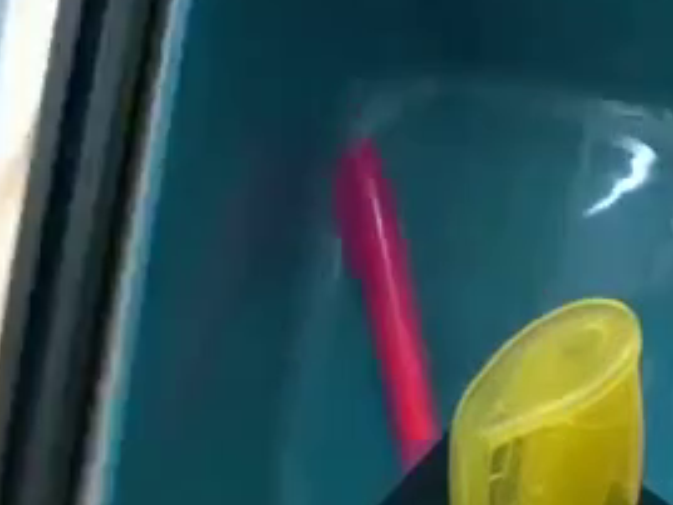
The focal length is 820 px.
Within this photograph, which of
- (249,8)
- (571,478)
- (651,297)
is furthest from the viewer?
(651,297)

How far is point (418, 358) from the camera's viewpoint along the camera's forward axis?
0.655 feet

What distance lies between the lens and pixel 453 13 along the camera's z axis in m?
0.183

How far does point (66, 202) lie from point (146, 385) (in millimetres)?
80

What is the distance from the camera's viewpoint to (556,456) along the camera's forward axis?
60 millimetres

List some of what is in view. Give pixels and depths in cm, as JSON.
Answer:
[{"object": "yellow marker", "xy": [546, 468], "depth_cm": 6.0}]

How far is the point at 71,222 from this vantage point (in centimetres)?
20.6

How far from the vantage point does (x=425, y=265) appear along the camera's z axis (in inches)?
8.19

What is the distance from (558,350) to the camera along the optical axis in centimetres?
6.5

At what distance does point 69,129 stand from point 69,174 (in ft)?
0.037

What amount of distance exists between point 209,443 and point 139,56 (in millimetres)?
100

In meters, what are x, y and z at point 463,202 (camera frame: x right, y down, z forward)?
(0.033, -0.013, 0.208)

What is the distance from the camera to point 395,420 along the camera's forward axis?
198 mm

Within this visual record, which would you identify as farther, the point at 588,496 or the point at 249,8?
the point at 249,8

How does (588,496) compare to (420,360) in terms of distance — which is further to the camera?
(420,360)

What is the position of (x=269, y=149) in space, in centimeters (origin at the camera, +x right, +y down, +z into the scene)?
(-1.4, -2.2, 18.7)

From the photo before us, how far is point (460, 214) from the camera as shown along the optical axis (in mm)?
208

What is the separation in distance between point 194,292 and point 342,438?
0.215ft
